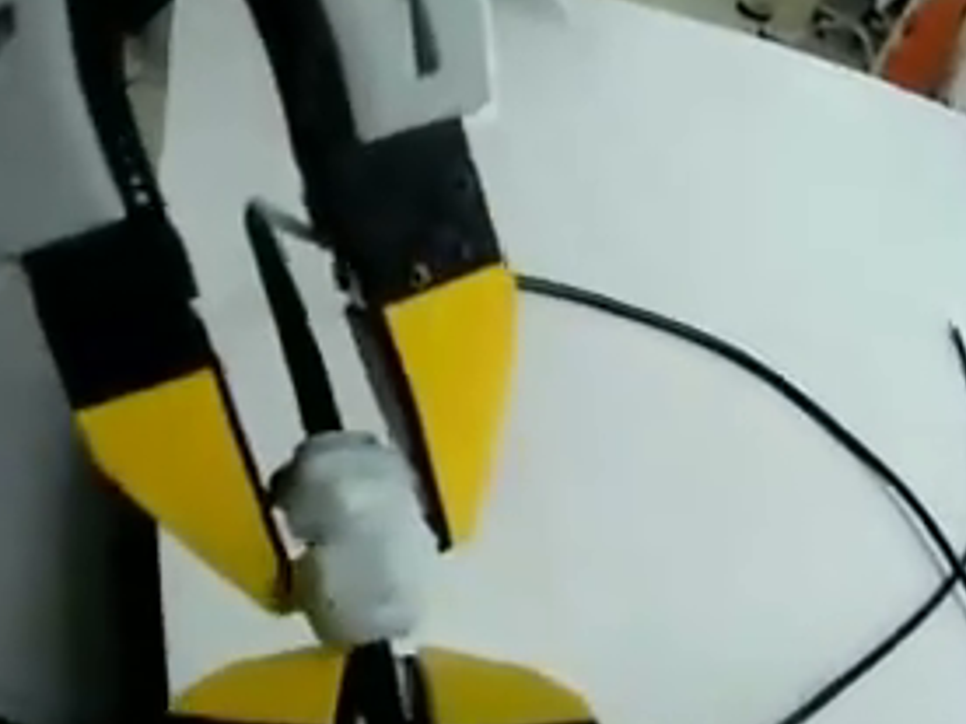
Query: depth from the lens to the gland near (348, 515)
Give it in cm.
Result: 10.5
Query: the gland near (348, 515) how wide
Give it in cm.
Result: 2.0
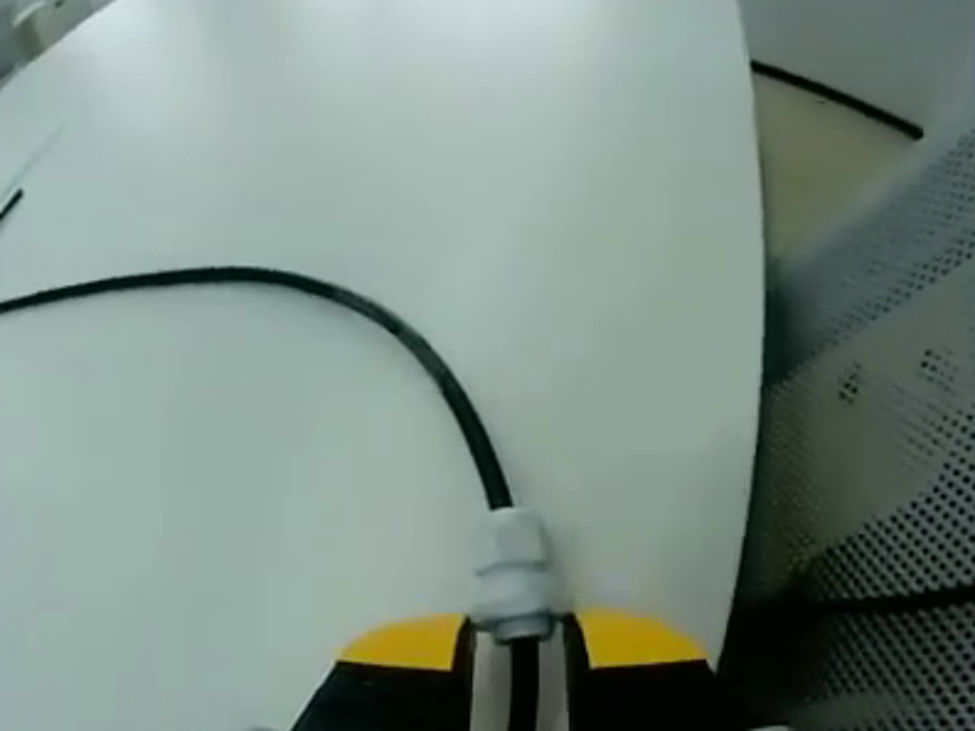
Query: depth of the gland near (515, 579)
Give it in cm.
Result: 11.5
